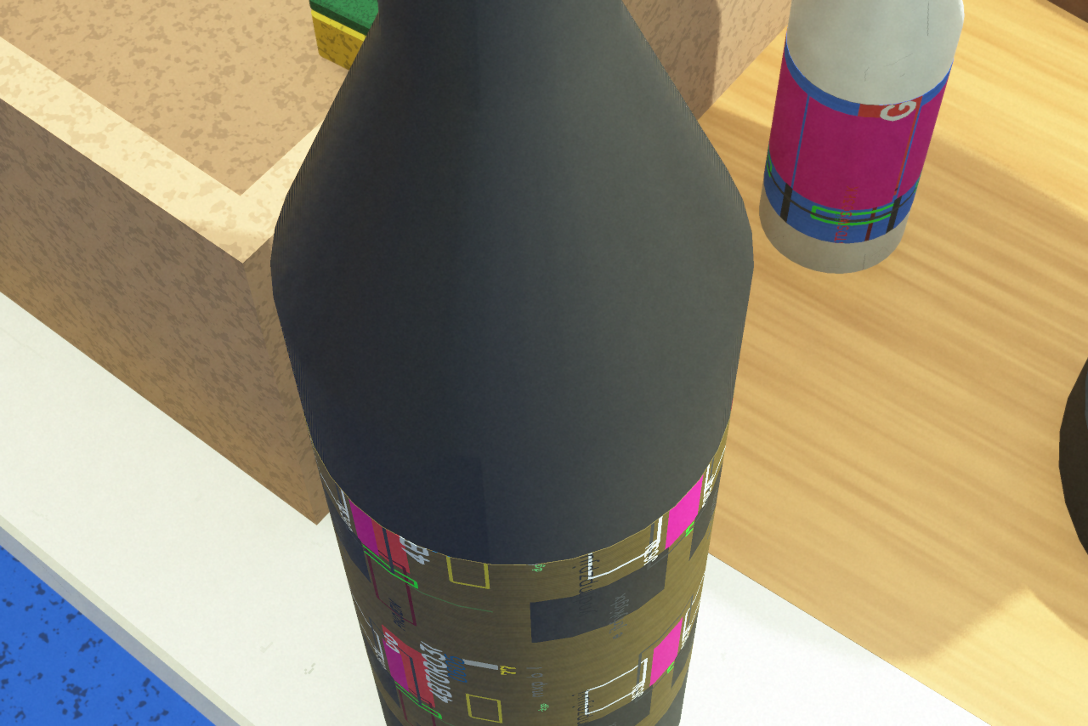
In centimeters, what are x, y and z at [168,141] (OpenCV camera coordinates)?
(-11.4, -6.7, 51.3)

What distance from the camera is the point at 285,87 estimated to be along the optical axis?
1.717ft

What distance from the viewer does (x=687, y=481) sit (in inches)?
10.94

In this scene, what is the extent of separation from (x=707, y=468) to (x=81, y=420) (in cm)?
23.8

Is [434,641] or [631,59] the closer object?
[631,59]

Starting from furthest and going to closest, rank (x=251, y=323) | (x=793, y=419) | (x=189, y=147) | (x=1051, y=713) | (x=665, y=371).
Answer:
1. (x=189, y=147)
2. (x=793, y=419)
3. (x=1051, y=713)
4. (x=251, y=323)
5. (x=665, y=371)

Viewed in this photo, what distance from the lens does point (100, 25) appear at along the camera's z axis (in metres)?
0.54

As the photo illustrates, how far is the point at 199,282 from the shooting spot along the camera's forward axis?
370 millimetres

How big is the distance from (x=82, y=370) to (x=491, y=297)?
0.898 ft

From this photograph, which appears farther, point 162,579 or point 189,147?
point 189,147

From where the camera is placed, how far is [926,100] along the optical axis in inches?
16.92

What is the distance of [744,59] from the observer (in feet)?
1.72

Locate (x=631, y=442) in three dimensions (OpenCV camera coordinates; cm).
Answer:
(1.3, 1.2, 25.0)

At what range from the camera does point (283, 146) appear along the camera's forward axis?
51.1cm

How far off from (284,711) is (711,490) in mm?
167

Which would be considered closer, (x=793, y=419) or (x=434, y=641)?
(x=434, y=641)

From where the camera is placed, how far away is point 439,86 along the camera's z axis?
212 mm

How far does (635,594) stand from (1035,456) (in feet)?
0.64

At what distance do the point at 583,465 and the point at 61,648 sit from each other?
1.10m

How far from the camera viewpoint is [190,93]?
52.3 cm

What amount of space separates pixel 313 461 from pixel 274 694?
59mm

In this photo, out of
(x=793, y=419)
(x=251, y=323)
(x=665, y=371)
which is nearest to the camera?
(x=665, y=371)

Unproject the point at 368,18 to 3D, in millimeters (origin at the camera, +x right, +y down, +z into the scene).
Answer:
(-52, -103, 501)
